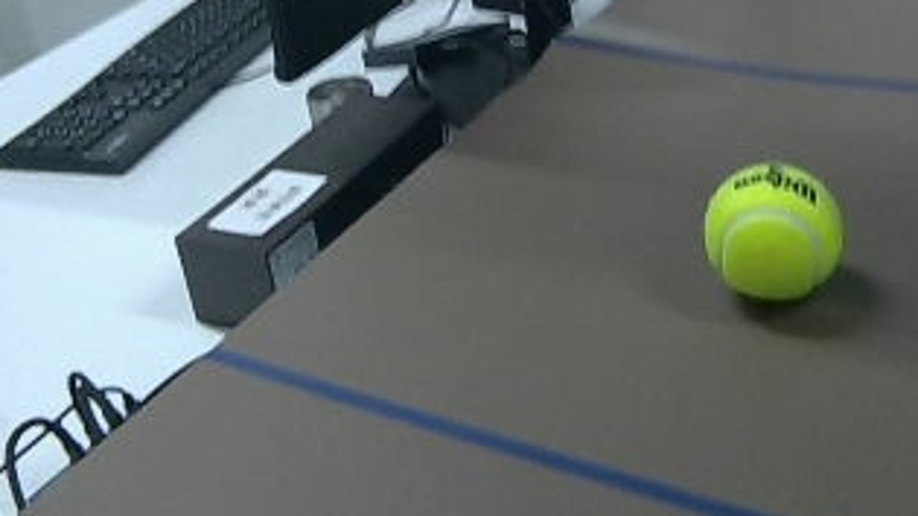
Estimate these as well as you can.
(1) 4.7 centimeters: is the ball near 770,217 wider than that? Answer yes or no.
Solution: Yes
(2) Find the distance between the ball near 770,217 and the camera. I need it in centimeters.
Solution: 65.6
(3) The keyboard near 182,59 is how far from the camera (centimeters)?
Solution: 132.1
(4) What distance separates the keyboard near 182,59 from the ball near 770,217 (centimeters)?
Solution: 79.1
